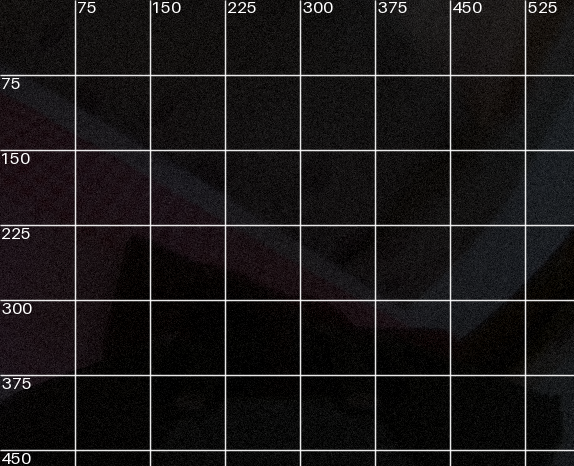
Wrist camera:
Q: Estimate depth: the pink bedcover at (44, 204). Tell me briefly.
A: In camera coordinates, the pink bedcover at (44, 204) has a depth of 8 in.
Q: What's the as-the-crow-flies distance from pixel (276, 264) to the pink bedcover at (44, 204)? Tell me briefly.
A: The segment joining pixel (276, 264) and the pink bedcover at (44, 204) has a length of 12 in.
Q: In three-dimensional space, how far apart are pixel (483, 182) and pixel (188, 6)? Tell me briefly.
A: The actual distance between pixel (483, 182) and pixel (188, 6) is close to 22 in.
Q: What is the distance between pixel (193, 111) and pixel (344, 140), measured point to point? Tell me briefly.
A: The Euclidean distance from pixel (193, 111) to pixel (344, 140) measures 9 in.
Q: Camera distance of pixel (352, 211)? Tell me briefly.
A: The distance between the lens and pixel (352, 211) is 19 in.
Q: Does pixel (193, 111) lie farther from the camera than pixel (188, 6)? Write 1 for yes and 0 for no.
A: 1
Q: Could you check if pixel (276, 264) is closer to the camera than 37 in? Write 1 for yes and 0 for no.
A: 1
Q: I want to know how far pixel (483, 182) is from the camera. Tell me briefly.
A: The distance from the camera to pixel (483, 182) is 18 in.
